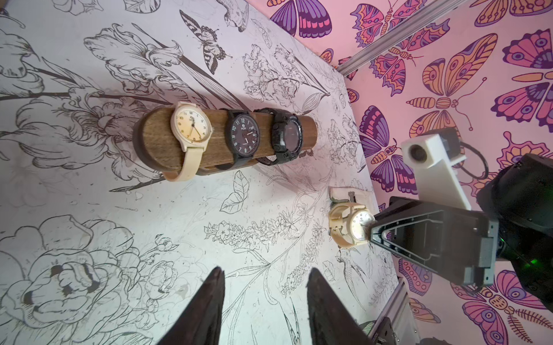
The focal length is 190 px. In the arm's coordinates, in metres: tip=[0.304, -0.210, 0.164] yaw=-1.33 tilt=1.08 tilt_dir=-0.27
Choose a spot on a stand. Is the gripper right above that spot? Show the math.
Stand: at (159, 140)
Going straight down, the gripper lands at: (166, 268)
Error right in the image ~ -0.048 m
Error up in the image ~ 0.086 m
Image right, in the arm's axes = (cos(yaw), sin(yaw)) = (cos(-1.33), sin(-1.33)) = (0.238, -0.971)
Image up, in the arm's axes = (-sin(yaw), cos(yaw)) = (0.971, 0.238)
Move = error right * image right + error up * image up = -0.048 * (0.238, -0.971) + 0.086 * (0.971, 0.238) = (0.072, 0.067) m
Goal = tip + move = (0.304, -0.210) + (0.072, 0.067) = (0.376, -0.143) m
Distance to move = sqrt(0.072**2 + 0.067**2) = 0.098 m
Lined up (within 0.02 m)? 0.098 >= 0.02, so no
